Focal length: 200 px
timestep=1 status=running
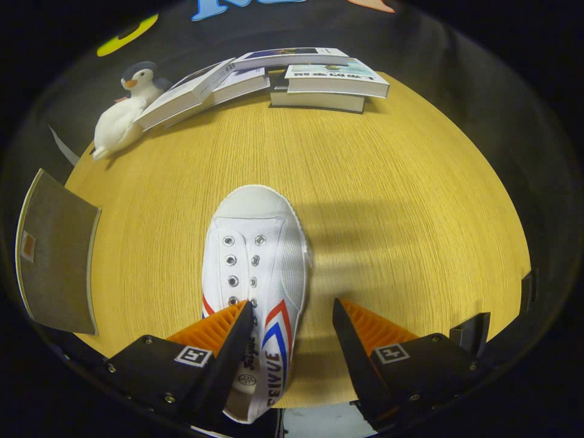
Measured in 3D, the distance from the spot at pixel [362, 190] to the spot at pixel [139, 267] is 30.3 centimeters.
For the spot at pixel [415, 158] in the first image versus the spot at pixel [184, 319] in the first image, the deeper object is the spot at pixel [415, 158] in the first image.
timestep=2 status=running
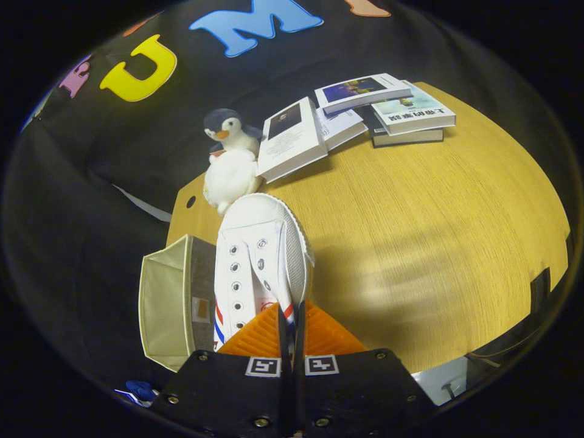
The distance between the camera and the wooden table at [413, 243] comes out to 27.1 centimeters.
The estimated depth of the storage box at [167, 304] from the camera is 34.2 centimeters.
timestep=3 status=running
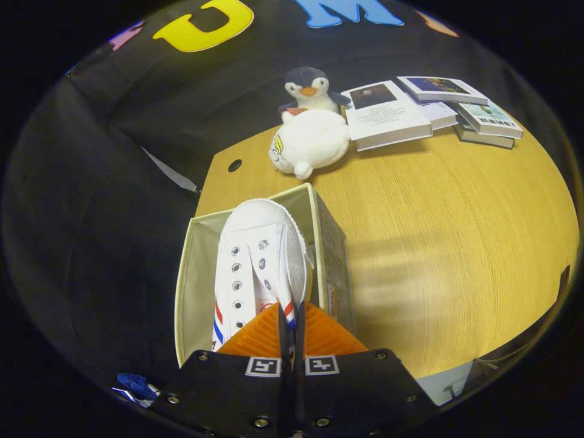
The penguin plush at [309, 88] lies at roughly 35.7 centimeters from the camera.
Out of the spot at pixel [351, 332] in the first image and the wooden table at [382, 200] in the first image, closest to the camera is the spot at pixel [351, 332] in the first image.
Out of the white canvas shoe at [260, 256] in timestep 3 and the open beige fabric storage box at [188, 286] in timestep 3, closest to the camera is the white canvas shoe.
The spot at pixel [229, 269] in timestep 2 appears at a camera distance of 15.7 centimeters.
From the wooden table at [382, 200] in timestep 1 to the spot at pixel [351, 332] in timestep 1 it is 15.8 centimeters.
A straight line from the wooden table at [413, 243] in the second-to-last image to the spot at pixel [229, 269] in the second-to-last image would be 27.0 centimeters long.
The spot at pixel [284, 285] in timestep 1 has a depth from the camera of 13.3 centimeters.
